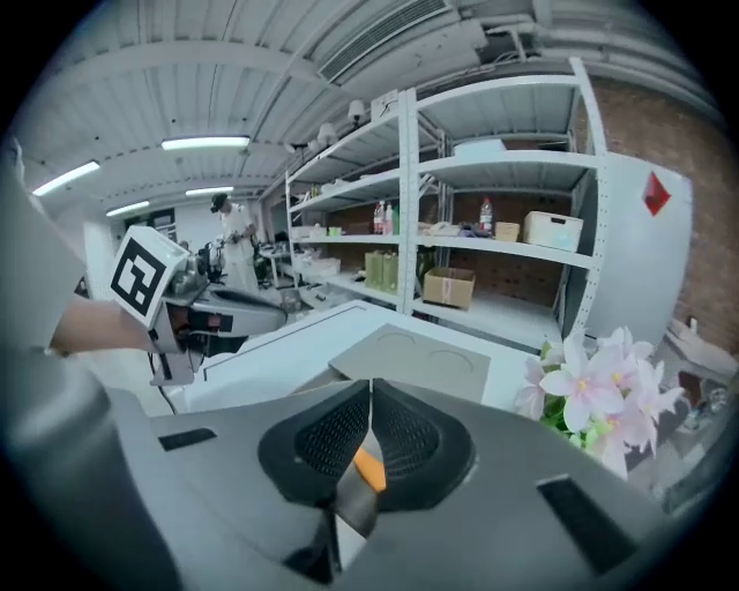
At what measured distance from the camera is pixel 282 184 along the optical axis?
12.274 ft

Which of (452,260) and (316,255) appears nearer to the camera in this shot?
(452,260)

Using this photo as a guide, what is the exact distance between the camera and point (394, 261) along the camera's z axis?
3.938ft

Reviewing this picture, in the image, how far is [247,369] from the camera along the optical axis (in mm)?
315

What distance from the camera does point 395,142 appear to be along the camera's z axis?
1202 mm

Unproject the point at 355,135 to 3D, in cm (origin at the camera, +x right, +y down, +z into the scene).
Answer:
(-12.5, -125.2, 107.3)

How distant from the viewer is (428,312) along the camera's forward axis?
3.492 feet

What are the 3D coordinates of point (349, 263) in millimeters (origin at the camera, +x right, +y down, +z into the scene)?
(-316, -473, 2491)

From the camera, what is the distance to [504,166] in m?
0.638

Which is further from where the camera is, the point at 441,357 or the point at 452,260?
the point at 452,260

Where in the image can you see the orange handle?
[366,469]

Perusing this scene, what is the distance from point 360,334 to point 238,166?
485.6 centimetres

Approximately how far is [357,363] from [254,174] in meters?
5.455

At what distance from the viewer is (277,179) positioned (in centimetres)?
370.4

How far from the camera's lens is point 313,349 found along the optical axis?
15.76 inches

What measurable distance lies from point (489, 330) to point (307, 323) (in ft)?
2.882

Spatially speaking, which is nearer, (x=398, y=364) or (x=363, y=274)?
(x=398, y=364)

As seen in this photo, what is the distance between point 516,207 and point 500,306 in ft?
2.468
